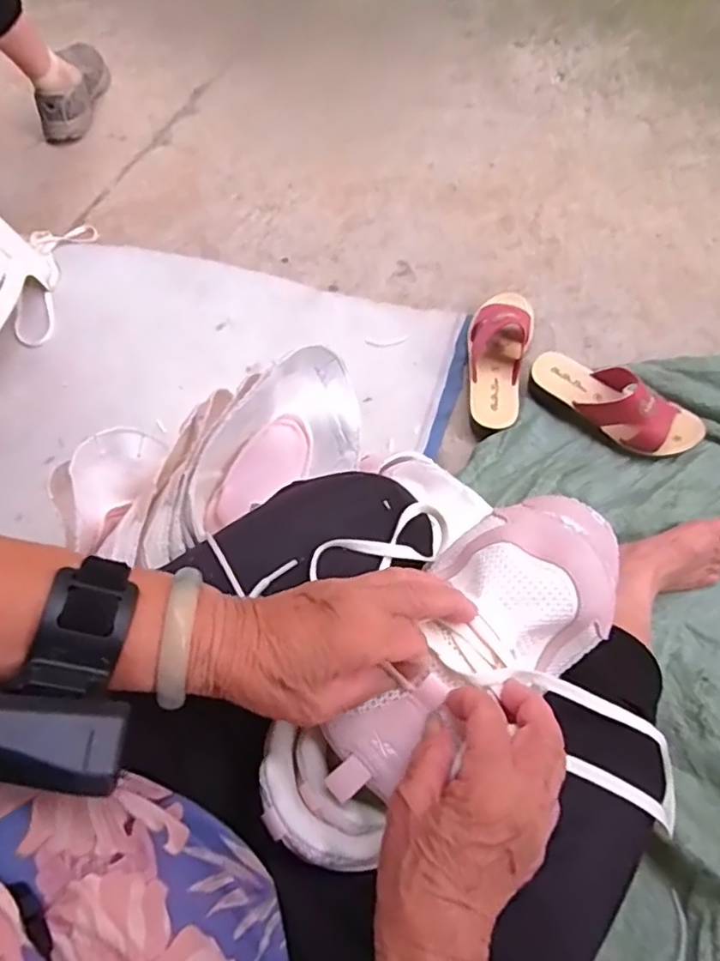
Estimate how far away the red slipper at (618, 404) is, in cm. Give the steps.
Edges: (543, 353), (688, 449)
Actual size across the line of sight ≈ 22.4 cm
Size in pixels = √((688 − 543)² + (449 − 353)²) = 174 px
Focal length ≈ 620 px
Distance = focal length × actual size / size in pixels = 620 × 22.4 / 174 = 79.8 cm
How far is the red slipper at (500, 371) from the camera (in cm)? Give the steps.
Edges: (508, 292), (482, 432)
Actual size across the line of sight ≈ 19.4 cm
Size in pixels = √((508 − 482)² + (432 − 292)²) = 142 px
Distance = focal length × actual size / size in pixels = 620 × 19.4 / 142 = 84.7 cm
